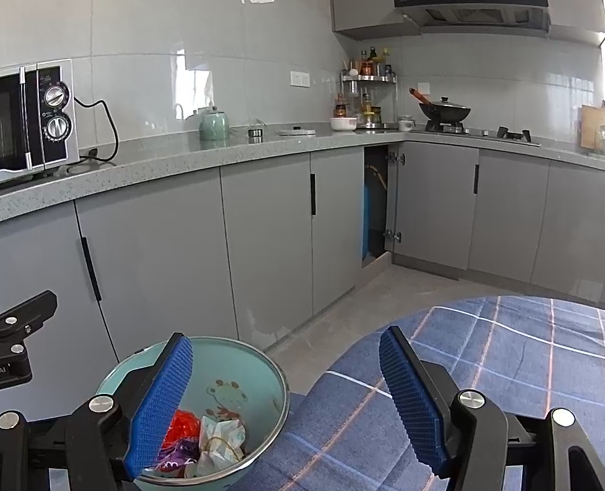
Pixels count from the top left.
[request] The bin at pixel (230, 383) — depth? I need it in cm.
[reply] About 43 cm.
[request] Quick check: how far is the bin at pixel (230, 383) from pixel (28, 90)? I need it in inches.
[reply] About 29 in apart.
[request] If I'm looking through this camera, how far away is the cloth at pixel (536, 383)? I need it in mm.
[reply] 290 mm from the camera.
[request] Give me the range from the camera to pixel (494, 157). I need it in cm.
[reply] That's 147 cm.
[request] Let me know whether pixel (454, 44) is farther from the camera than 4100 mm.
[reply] no
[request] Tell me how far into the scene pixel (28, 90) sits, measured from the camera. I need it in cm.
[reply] It's 51 cm away.
